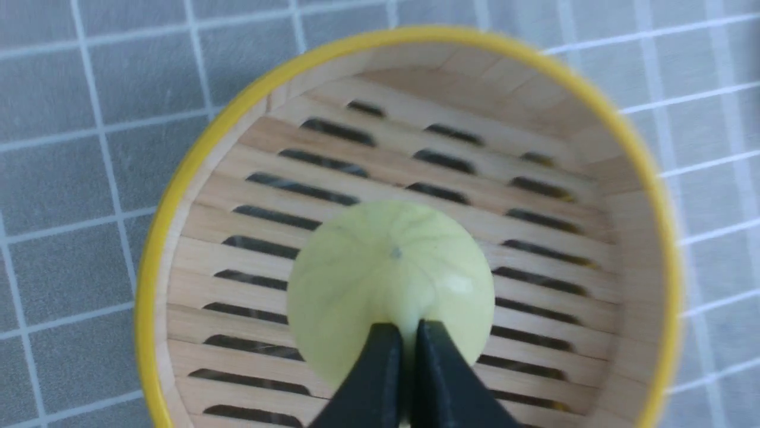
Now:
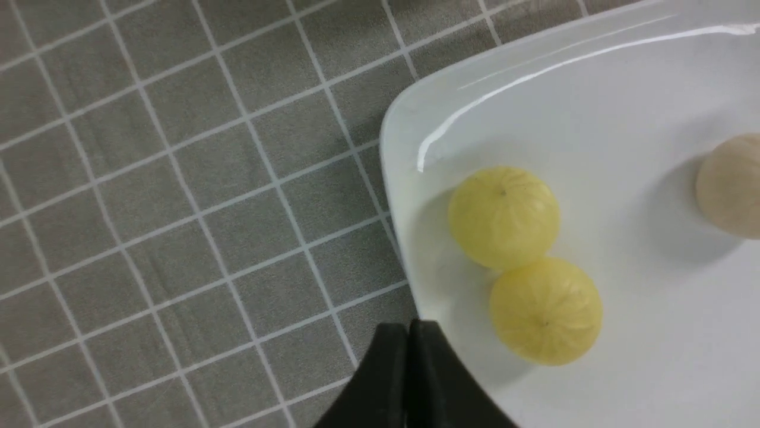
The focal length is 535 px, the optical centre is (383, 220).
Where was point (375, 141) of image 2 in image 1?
out of view
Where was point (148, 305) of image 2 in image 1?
out of view
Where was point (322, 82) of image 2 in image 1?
out of view
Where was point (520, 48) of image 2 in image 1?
out of view
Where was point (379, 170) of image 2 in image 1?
out of view
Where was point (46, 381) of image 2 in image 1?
out of view
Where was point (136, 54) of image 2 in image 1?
out of view
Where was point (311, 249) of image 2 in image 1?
out of view
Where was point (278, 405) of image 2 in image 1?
out of view
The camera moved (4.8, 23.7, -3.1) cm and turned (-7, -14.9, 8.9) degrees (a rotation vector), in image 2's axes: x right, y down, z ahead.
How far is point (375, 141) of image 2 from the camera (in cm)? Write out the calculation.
Same point in image 1: out of view, so can't triangulate
Depth ≈ 29.6 cm
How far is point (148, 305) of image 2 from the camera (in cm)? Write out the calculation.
Same point in image 1: out of view, so can't triangulate
Depth ≈ 30.9 cm
